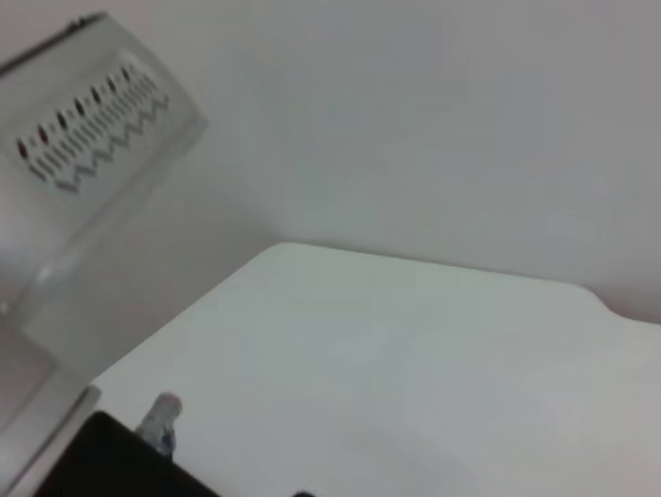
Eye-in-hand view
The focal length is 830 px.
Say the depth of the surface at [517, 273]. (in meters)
Its depth is about 0.605 m.

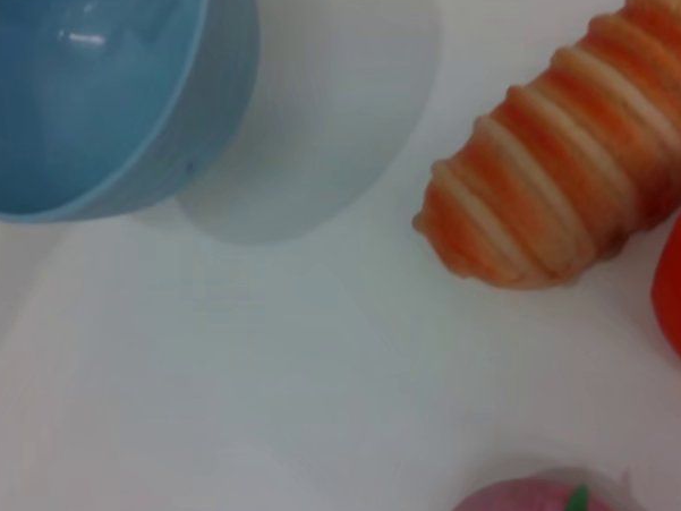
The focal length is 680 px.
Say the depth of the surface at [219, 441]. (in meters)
Its depth is about 0.295 m.

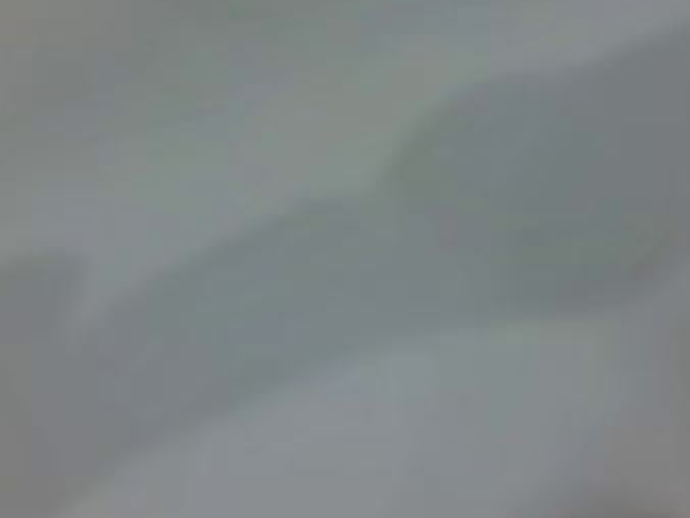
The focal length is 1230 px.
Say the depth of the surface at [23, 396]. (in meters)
Its depth is about 0.389 m.

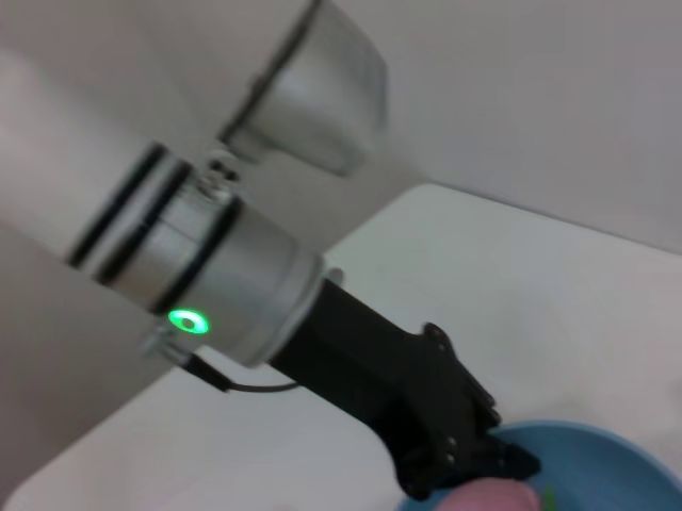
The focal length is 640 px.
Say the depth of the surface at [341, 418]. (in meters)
Its depth is about 0.548 m.

